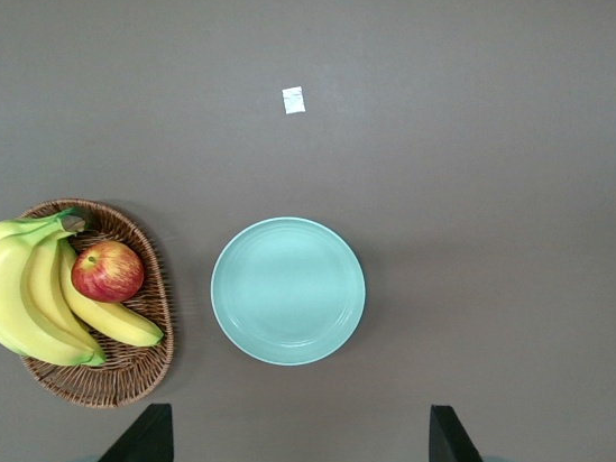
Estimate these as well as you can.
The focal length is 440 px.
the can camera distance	no can in this image
